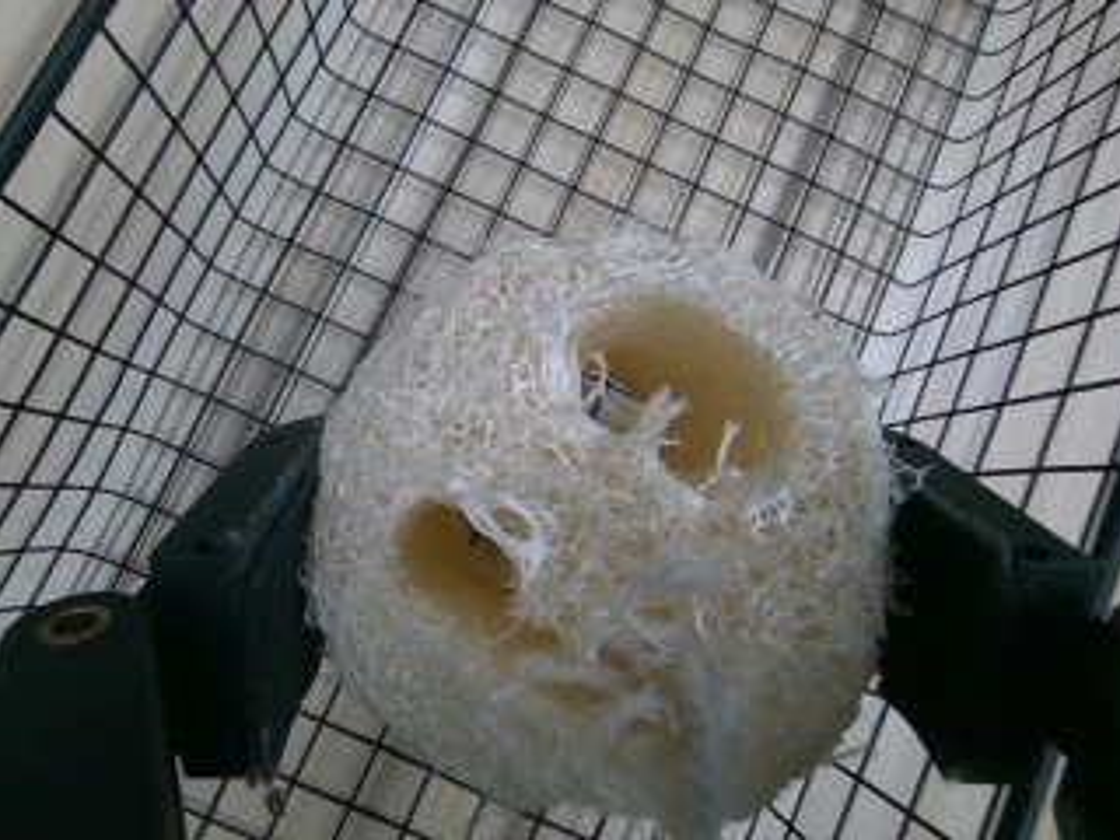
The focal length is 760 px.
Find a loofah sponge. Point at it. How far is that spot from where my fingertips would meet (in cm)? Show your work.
Where the fingertips would meet: pixel (576, 470), depth ≈ 11.4 cm
Loofah sponge: pixel (603, 526), depth ≈ 7.3 cm
Forward = object depth − fingertip depth = 7.3 − 11.4 = -4.1 cm
Right of the fingertips ≈ -0.1 cm
Down from the fingertips ≈ 0.3 cm
Total distance = √(forward² + right² + down²) = √((-4.1)² + (-0.1)² + 0.3²) = 4.1 cm
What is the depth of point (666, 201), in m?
0.18
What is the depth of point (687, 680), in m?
0.07
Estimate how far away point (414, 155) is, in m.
0.18
